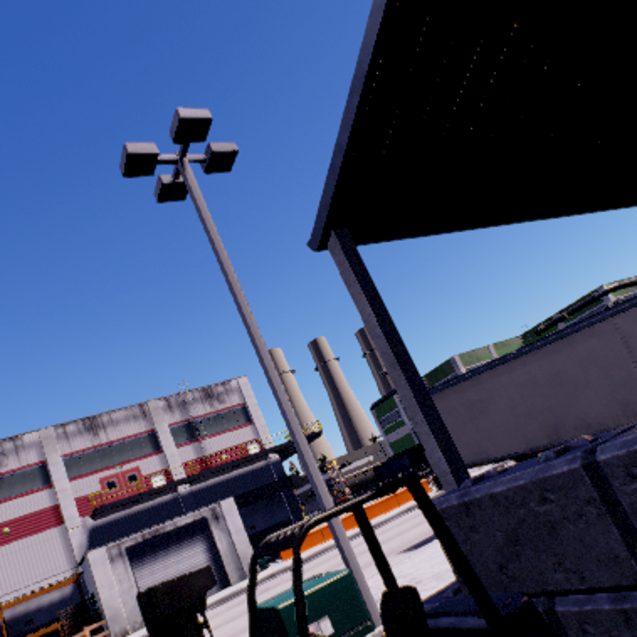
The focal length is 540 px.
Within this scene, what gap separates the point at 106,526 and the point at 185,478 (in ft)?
21.2

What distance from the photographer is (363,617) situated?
26.0 feet

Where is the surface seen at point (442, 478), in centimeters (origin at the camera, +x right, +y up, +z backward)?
(148, -197, -640)

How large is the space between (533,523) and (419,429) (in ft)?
8.09

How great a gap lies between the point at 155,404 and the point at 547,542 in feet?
134

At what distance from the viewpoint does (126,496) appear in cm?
3746

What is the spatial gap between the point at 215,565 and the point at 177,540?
279cm

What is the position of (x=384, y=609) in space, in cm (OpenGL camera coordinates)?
(47, -215, -377)

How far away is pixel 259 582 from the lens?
26715mm

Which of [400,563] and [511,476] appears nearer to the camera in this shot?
[511,476]

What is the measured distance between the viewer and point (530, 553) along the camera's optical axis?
4267 mm

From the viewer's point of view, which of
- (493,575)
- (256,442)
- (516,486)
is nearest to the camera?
(516,486)

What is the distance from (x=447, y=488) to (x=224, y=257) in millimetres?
6379

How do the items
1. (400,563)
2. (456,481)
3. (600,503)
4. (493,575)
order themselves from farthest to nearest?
(400,563) → (456,481) → (493,575) → (600,503)

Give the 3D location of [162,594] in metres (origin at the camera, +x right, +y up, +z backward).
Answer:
(-0.87, -1.54, -2.79)

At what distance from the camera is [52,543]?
112 ft

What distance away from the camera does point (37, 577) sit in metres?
32.7

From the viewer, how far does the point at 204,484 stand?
40353mm

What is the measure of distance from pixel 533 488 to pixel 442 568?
25.4 feet

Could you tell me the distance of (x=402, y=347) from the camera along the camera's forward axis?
6909 millimetres

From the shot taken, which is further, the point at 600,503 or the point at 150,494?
the point at 150,494

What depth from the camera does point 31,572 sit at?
3267 cm

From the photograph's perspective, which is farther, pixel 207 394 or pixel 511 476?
pixel 207 394
